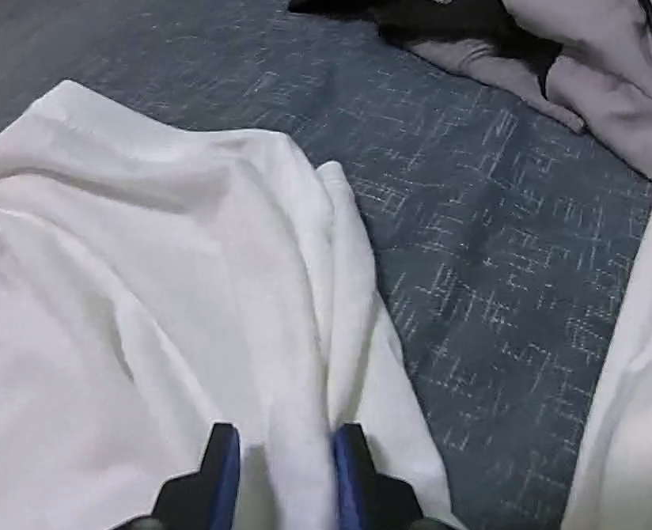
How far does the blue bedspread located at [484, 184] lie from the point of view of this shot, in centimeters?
The distance between the lens and the blue bedspread located at [484, 184] is 19.5 cm.
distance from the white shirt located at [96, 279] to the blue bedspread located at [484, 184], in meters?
The distance separating the white shirt located at [96, 279] and the blue bedspread located at [484, 184] is roughly 0.158 m.
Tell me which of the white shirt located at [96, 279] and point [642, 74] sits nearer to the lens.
Depth-wise, of the white shirt located at [96, 279] and point [642, 74], the nearer is the white shirt located at [96, 279].
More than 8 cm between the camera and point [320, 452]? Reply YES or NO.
YES
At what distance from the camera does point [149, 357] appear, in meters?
From the viewpoint of this photo, point [149, 357] is 0.142 m away.
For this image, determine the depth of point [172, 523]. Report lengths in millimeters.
Point [172, 523] appears at a camera distance of 74 mm.
